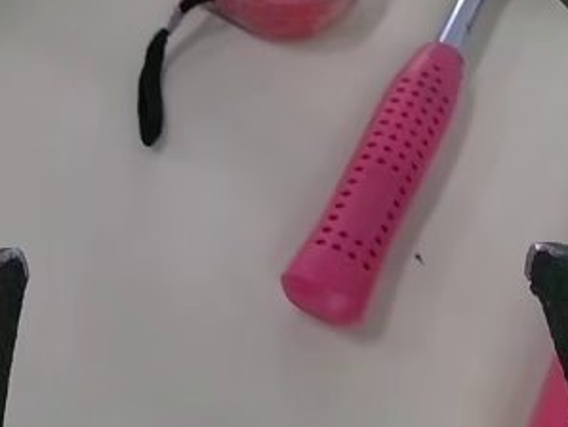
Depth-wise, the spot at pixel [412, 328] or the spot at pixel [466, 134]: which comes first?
spot at pixel [412, 328]
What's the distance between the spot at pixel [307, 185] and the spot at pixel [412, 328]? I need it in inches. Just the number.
2.0
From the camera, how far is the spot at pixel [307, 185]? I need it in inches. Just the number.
8.7
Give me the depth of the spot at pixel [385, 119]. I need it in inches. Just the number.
8.7
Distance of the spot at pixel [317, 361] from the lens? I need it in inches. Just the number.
7.6
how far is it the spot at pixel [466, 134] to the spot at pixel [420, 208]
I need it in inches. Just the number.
1.3
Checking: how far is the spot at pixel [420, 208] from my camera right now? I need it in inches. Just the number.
8.6
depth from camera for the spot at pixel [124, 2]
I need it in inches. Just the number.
9.9
